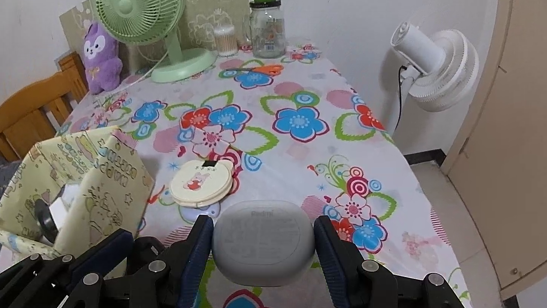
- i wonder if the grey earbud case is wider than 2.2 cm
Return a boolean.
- true
